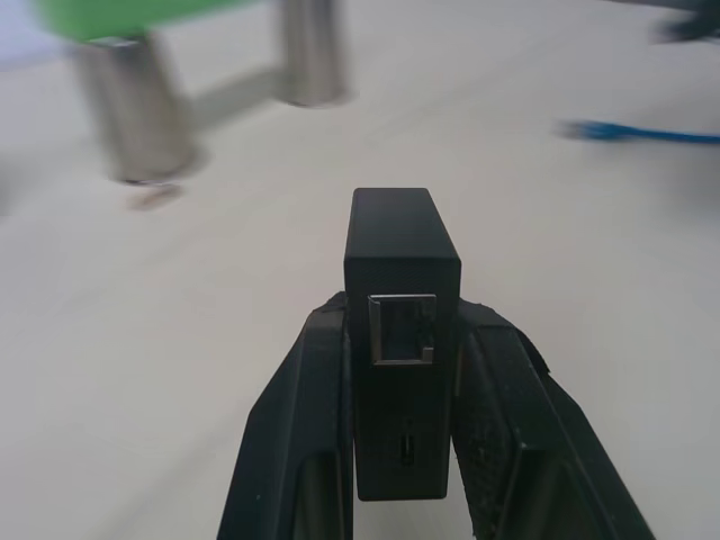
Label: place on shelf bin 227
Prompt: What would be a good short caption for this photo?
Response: Gripper holding a black block

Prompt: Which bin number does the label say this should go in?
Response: Bin 227

Prompt: Please report the distance between the lens and the spot at (410, 389).
Response: Along the camera's viewing axis, the spot at (410, 389) is 7.9 cm out.

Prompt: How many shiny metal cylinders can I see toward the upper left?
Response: There are two metal cylinders.

Prompt: Quick one: depth of the small black box @ (402, 339)?
Response: From the viewpoint of this photo, the small black box @ (402, 339) is 7.6 cm away.

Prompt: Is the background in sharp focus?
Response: No, the background is blurry, while the object in the middle is much sharper.

